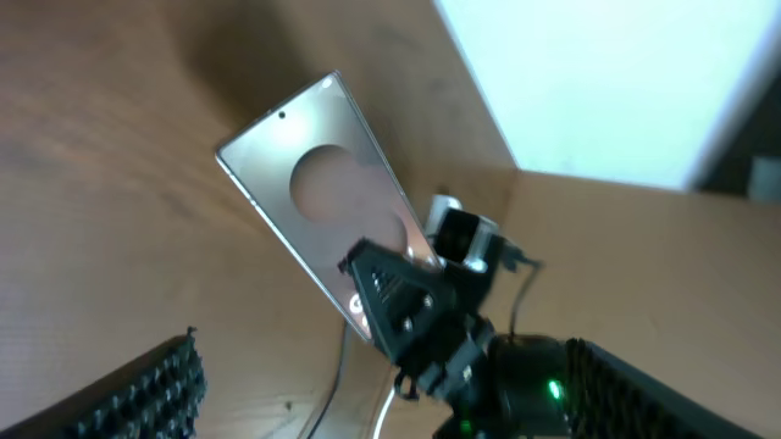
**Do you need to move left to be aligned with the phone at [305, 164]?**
Yes.

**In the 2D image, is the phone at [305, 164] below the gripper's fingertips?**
No.

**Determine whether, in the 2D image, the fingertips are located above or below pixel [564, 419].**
In the 2D image, the fingertips are above pixel [564, 419].

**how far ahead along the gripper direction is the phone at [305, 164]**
The phone at [305, 164] is 13.1cm ahead.

